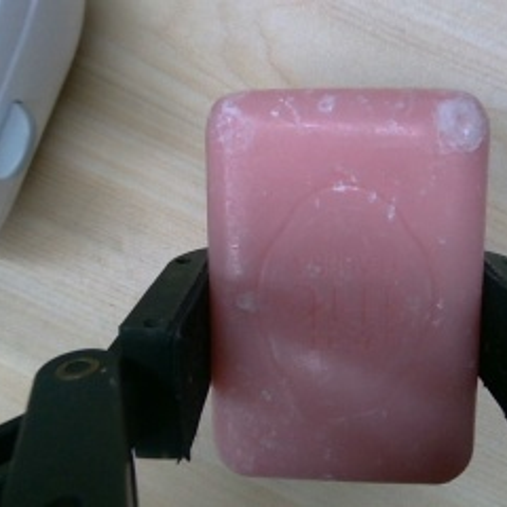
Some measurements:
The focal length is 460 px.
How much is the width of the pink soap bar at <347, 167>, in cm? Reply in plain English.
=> Just about 4.7 cm.
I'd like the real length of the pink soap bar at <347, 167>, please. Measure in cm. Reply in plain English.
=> It comes to about 6.8 cm.
